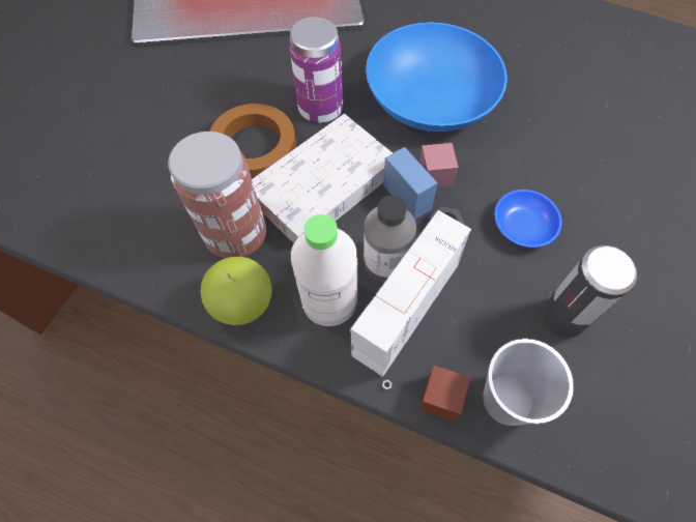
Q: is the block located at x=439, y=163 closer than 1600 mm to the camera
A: Yes
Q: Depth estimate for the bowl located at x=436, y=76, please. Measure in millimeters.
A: 786 mm
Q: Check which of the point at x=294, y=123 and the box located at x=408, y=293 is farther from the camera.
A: The point at x=294, y=123
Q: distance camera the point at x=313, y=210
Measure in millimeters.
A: 648 mm
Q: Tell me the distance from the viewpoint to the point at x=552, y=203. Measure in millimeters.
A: 660 mm
